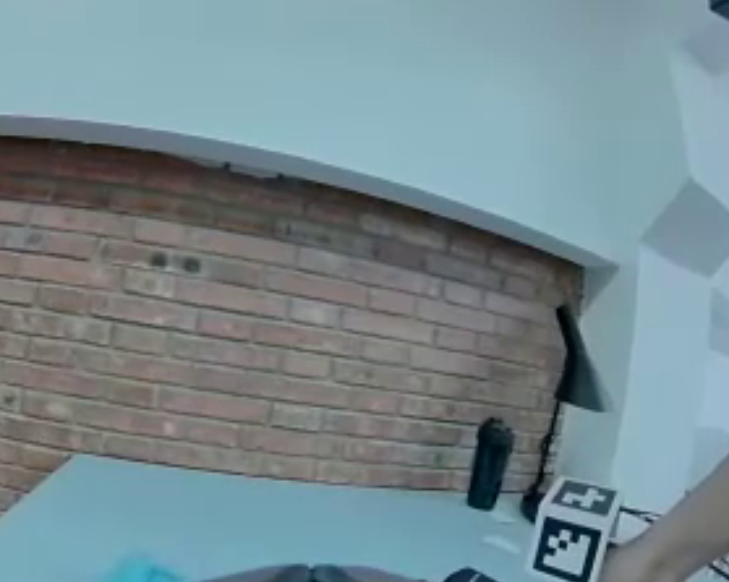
**Question:** What depth would a depth sensor at the camera report for the spot at (199, 63)?
A. 1.28 meters
B. 0.71 meters
**Answer:** B

**Question:** Guess how far the spot at (531, 471) is from the lens.
A. 1.02 meters
B. 0.12 meters
C. 0.51 meters
D. 0.25 meters
**Answer:** A

**Question:** depth of the spot at (173, 319)
A. 0.76 meters
B. 0.36 meters
**Answer:** A

